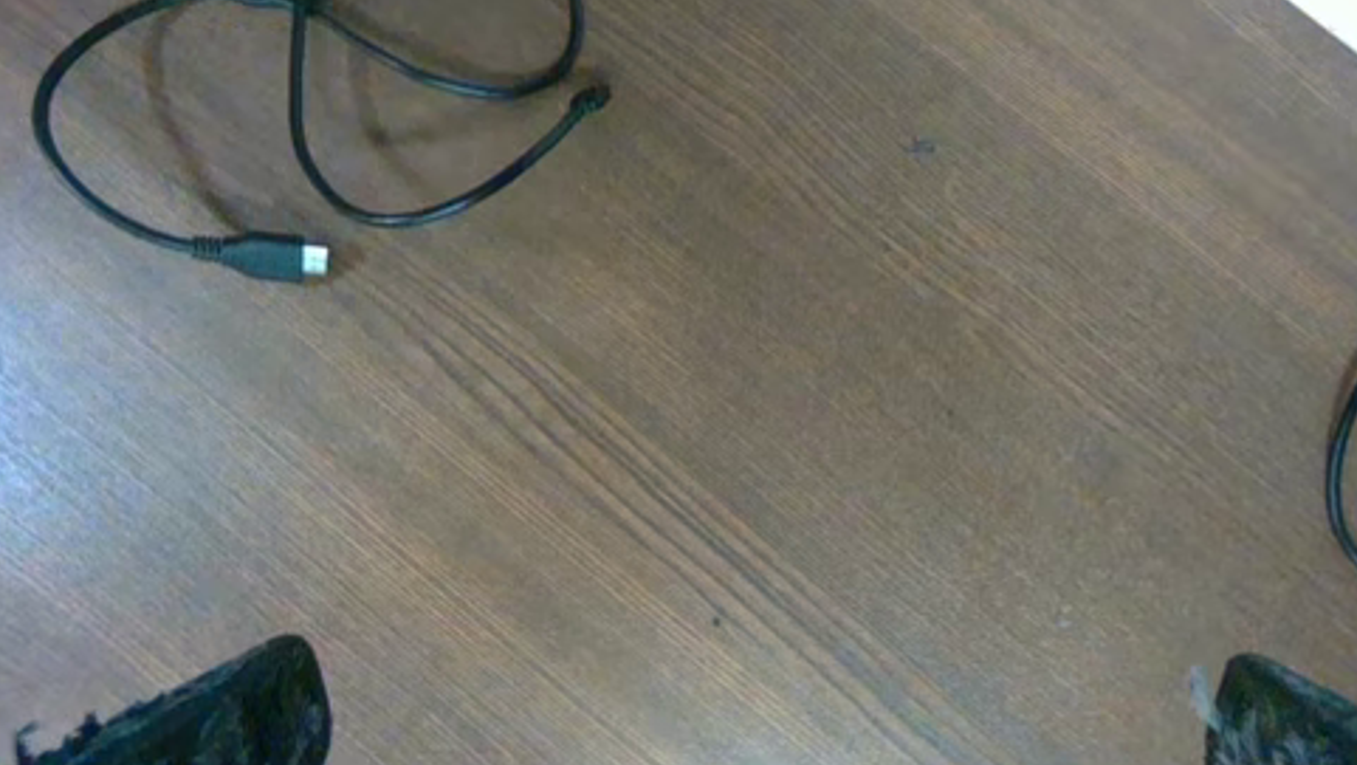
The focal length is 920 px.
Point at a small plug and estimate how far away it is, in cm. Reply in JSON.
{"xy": [272, 258], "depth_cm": 40.5}
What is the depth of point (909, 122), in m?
0.449
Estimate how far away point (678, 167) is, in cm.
43.5
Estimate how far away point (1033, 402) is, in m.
0.433
